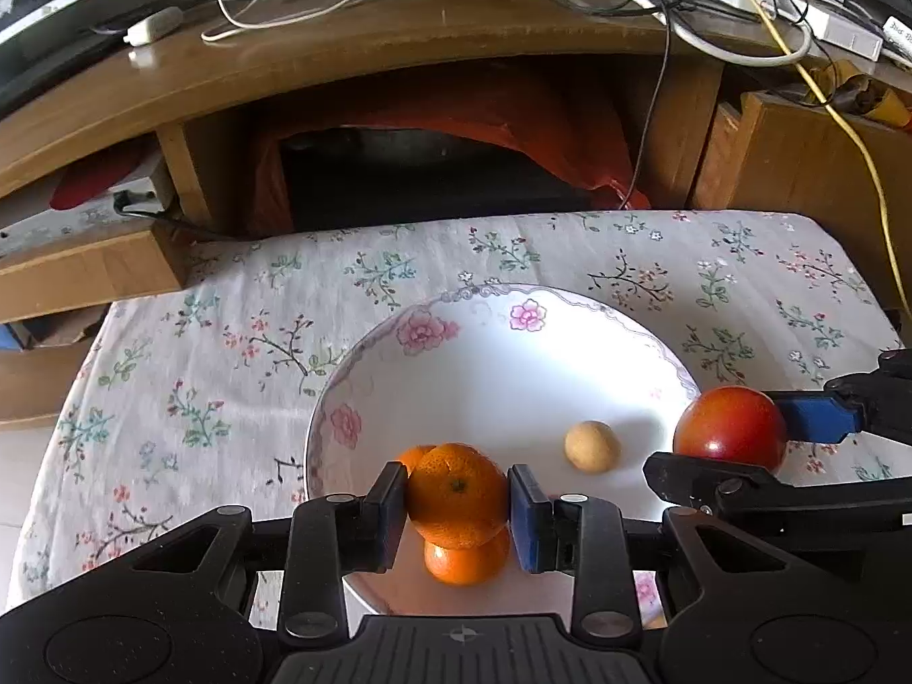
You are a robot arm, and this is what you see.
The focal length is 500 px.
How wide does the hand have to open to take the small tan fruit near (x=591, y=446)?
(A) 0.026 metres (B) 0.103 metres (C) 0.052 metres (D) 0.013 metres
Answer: A
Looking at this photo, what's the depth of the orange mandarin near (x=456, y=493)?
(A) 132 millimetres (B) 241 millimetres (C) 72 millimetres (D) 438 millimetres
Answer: A
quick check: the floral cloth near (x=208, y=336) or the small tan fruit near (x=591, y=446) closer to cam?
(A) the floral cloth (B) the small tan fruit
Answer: B
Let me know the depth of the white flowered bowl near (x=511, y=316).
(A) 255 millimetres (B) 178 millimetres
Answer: A
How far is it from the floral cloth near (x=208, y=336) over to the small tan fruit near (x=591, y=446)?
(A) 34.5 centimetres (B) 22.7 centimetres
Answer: B
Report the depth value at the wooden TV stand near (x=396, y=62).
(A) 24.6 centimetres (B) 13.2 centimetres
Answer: A
